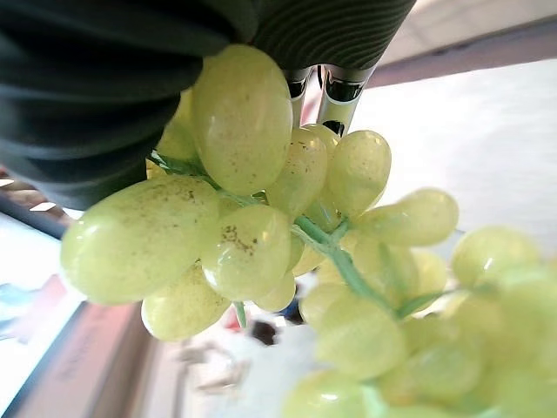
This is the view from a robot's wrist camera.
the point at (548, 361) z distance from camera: 6.0 cm
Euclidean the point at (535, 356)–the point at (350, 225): 5.5 cm
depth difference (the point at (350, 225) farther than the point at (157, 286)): 2.6 cm
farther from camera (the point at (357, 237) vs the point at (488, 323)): the point at (357, 237)
